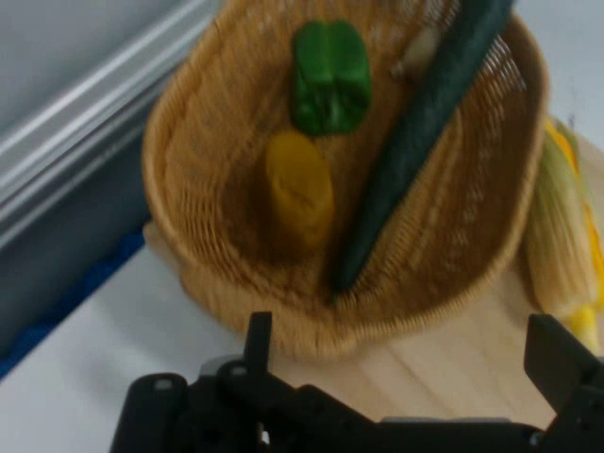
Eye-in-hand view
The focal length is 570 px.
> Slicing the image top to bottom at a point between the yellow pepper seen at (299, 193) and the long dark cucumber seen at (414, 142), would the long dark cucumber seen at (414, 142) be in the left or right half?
Right
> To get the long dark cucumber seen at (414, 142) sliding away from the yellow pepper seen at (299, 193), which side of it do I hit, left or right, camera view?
Left
